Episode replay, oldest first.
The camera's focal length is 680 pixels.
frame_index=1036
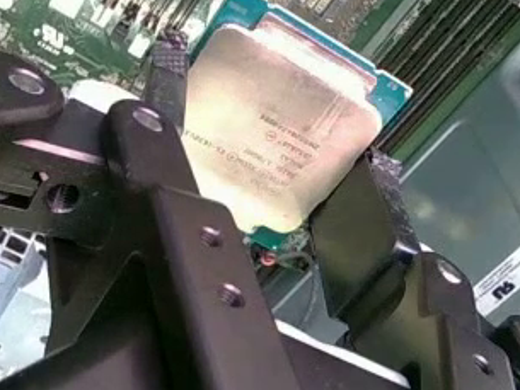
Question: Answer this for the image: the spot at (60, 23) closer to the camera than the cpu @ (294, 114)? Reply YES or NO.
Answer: NO

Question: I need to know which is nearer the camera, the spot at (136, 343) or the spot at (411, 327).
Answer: The spot at (136, 343)

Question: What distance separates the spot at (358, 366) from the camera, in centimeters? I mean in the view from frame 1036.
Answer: Around 9.4 cm

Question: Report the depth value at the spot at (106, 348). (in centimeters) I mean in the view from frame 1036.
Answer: Around 7.3 cm

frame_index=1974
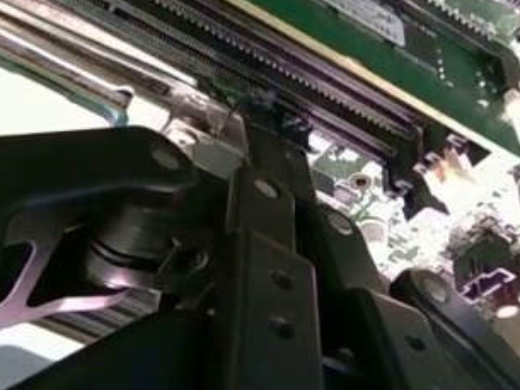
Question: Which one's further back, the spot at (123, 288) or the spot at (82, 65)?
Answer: The spot at (82, 65)

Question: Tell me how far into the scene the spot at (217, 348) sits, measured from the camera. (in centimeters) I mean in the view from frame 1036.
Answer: Around 7.0 cm

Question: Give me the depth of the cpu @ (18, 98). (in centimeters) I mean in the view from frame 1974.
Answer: Around 15.1 cm

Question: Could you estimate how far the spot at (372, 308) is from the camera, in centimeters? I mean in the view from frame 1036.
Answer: Around 12.9 cm

